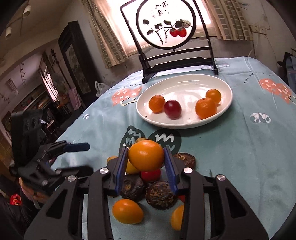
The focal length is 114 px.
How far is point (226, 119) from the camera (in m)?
0.190
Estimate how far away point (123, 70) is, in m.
1.368
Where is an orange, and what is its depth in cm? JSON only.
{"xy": [146, 154], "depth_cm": 10.4}
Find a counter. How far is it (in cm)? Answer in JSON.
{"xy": [241, 151], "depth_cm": 13.0}
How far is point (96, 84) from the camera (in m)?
1.272
